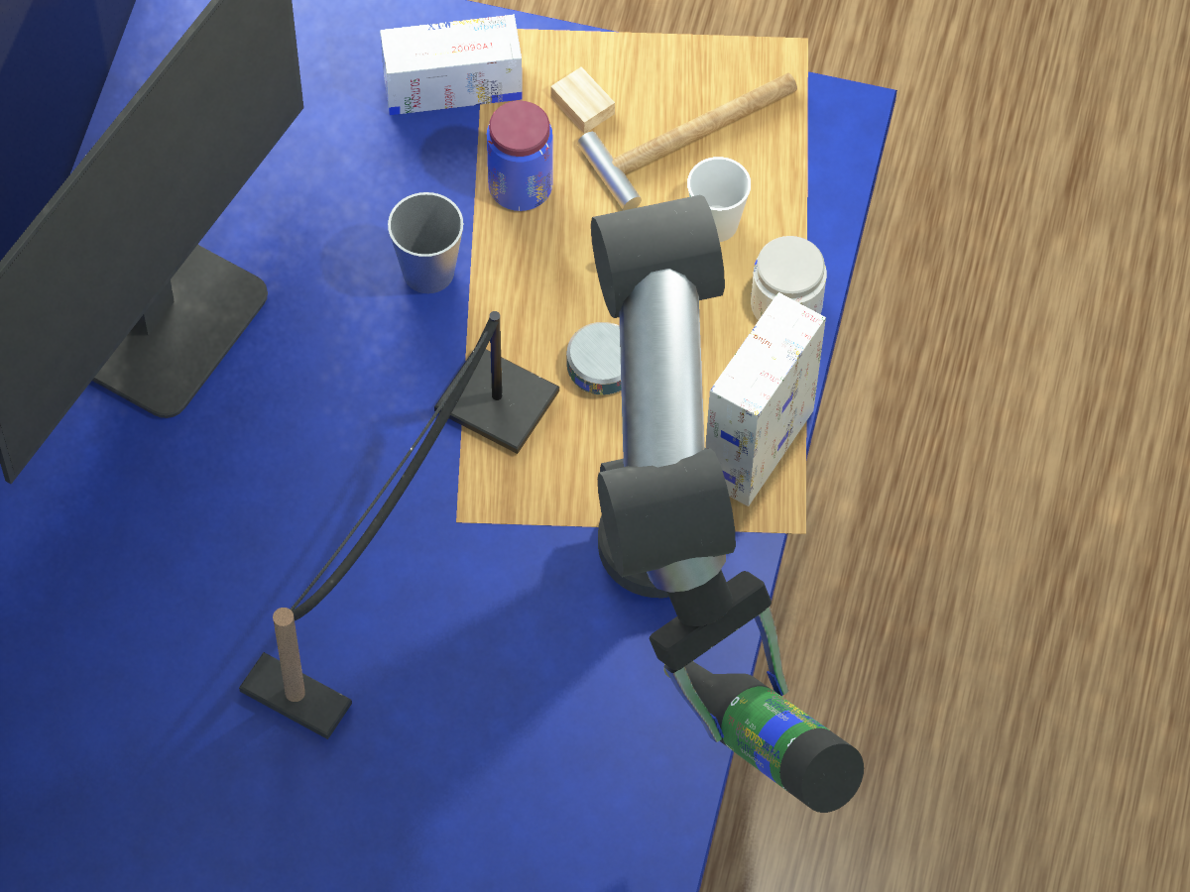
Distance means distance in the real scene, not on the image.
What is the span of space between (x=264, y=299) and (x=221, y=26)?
0.42 m

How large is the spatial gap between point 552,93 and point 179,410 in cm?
62.6

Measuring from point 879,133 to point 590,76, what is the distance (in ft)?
1.20

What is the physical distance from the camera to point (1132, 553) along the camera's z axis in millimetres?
4838

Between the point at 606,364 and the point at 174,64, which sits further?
the point at 606,364

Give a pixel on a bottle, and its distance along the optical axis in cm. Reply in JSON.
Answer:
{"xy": [780, 738], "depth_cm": 359.4}

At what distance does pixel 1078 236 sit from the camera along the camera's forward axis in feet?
16.67

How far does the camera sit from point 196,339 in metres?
4.22

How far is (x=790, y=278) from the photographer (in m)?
4.16

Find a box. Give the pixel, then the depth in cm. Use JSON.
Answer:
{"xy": [767, 390], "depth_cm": 395.0}

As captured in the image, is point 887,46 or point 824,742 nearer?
point 824,742

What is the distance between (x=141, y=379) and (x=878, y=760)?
115.3 centimetres

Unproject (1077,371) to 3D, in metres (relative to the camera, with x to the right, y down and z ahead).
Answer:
(0.679, -0.105, 4.974)

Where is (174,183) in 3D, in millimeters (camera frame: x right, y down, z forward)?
(-481, -300, 4039)

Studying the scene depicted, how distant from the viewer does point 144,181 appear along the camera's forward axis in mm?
3961

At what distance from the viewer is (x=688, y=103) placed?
4395 millimetres

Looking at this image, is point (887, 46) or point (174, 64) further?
point (887, 46)

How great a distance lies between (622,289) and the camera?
359.7 centimetres

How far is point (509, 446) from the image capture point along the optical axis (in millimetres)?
4150
